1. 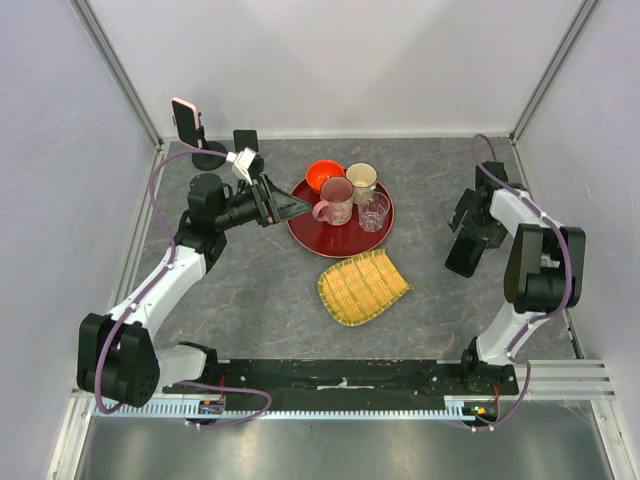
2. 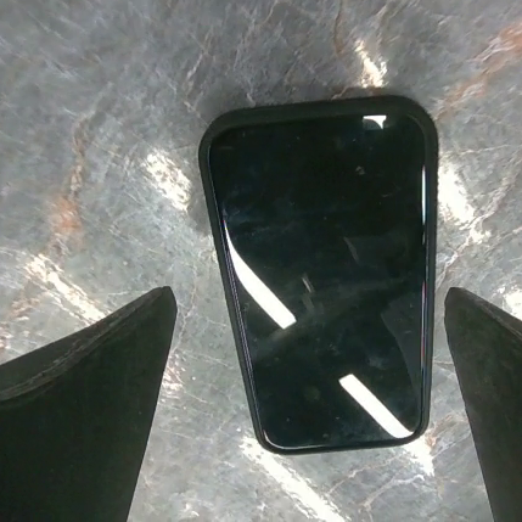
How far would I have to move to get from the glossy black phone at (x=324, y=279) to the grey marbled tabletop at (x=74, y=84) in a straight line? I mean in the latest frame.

10.4 cm

